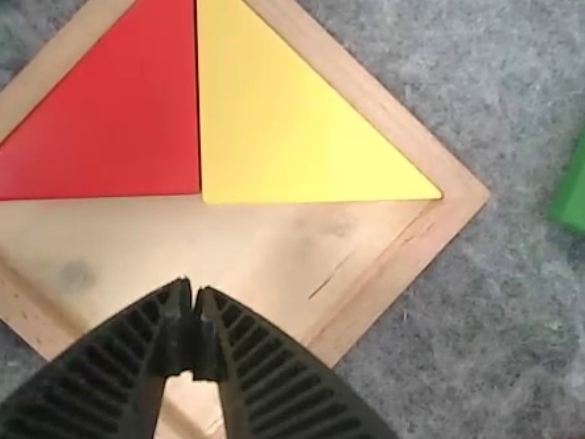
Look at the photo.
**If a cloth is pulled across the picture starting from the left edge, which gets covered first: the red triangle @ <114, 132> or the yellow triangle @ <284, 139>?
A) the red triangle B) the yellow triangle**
A

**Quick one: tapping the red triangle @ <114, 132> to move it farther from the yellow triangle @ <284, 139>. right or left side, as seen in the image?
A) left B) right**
B

